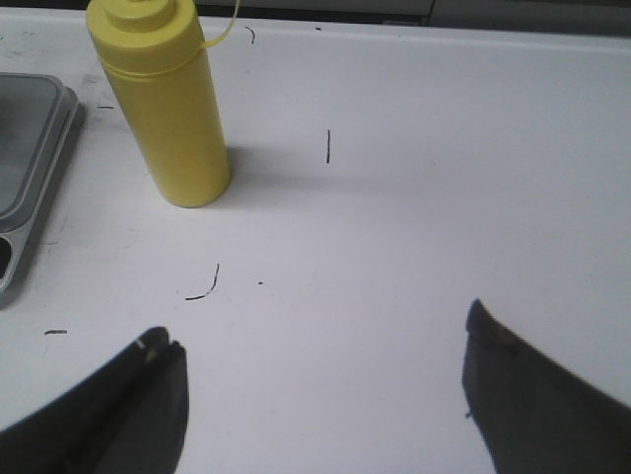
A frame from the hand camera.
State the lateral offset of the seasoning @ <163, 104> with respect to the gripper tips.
Left: 96 millimeters.
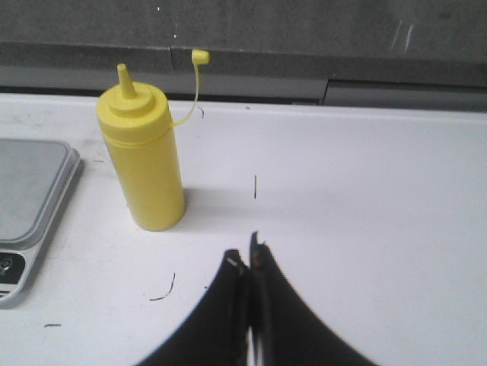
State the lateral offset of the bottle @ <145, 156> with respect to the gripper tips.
Left: 89 millimeters.
